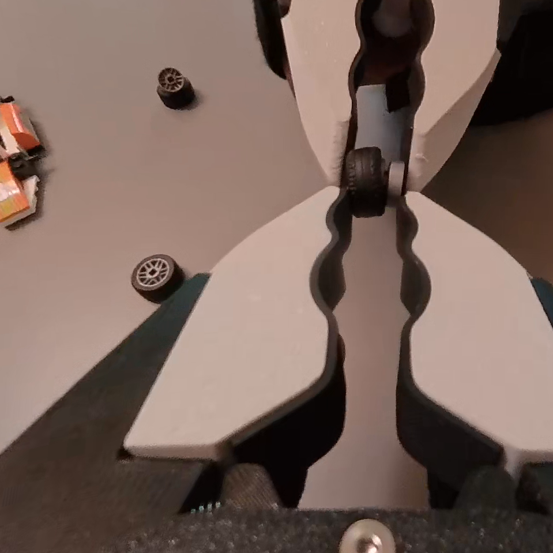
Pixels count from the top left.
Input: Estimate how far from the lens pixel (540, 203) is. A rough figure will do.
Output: 21 centimetres, roughly.
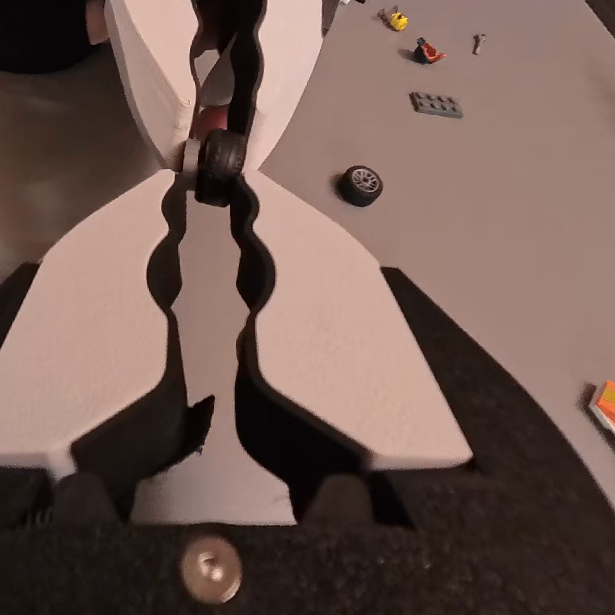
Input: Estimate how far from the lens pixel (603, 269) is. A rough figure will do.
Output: 32 centimetres, roughly.
